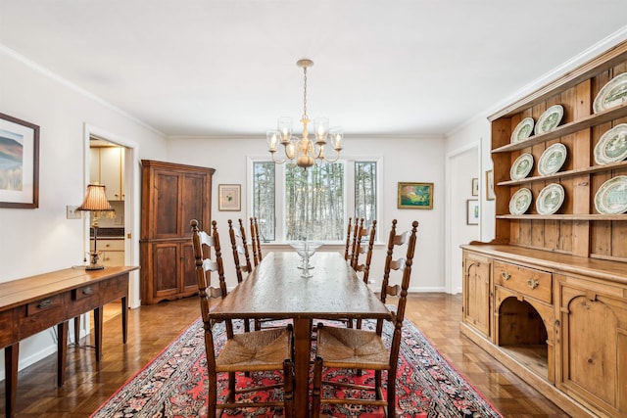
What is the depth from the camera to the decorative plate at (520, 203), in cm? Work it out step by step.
Edge pixels: (520, 188), (520, 215)
Real size across the line of sight: about 25.0 cm
Size in pixels = 215 - 188 = 27 px
Focal length: about 330 px
Distance from the camera = focal length * real size / size in pixels = 330 * 25.0 / 27 = 305.6 cm
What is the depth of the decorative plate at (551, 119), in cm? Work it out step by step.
Edge pixels: (534, 134), (563, 107)
Real size across the line of sight: about 32.6 cm
Size in pixels = sqrt((563 - 534)^2 + (134 - 107)^2) = 40 px
Distance from the camera = focal length * real size / size in pixels = 330 * 32.6 / 40 = 268.9 cm
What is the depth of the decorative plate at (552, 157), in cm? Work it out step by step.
Edge pixels: (562, 143), (541, 175)
Real size across the line of sight: about 31.4 cm
Size in pixels = sqrt((562 - 541)^2 + (175 - 143)^2) = 38 px
Distance from the camera = focal length * real size / size in pixels = 330 * 31.4 / 38 = 272.7 cm
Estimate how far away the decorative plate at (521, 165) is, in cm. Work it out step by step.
Edge pixels: (528, 152), (516, 180)
Real size across the line of sight: about 28.2 cm
Size in pixels = sqrt((528 - 516)^2 + (180 - 152)^2) = 30 px
Distance from the camera = focal length * real size / size in pixels = 330 * 28.2 / 30 = 310.2 cm
